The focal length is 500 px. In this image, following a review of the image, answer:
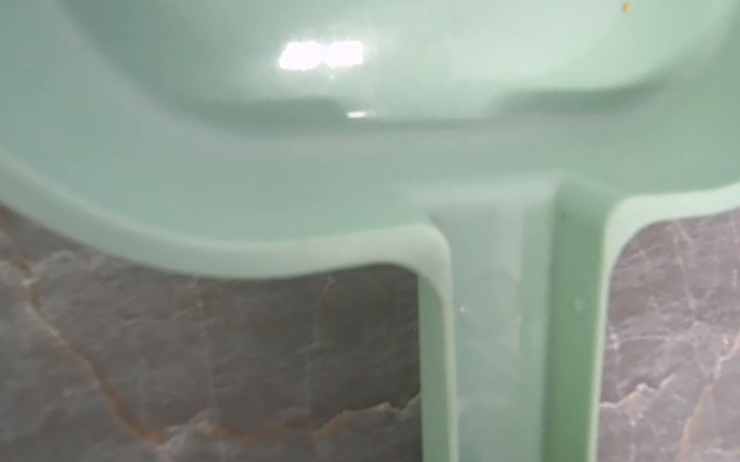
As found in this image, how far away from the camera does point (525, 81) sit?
9.1 cm

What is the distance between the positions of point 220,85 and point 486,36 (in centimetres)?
4.6

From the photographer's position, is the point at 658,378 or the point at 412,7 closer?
the point at 412,7

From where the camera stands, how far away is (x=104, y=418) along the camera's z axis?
0.095 m

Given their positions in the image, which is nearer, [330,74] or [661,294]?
[330,74]

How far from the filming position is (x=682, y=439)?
0.106m

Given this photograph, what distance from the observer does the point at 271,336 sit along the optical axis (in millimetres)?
98

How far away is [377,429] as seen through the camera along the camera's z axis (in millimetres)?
99

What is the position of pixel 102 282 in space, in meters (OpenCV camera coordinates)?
(-0.046, 0.008, 0.095)

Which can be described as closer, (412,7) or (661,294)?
(412,7)

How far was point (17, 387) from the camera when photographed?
0.094 meters

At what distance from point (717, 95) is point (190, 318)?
0.105 meters

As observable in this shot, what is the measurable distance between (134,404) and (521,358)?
68 millimetres

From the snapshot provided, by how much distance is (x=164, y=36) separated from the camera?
0.082 meters

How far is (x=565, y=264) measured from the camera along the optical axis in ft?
0.245

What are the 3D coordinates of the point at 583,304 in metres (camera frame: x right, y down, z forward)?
(0.033, 0.010, 0.073)

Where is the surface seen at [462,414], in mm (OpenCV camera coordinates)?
(15, 28, 80)

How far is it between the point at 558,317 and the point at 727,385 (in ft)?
0.210

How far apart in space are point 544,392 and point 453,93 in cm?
5.1

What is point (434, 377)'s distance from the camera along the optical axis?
73 millimetres

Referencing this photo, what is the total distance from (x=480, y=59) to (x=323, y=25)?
28 mm
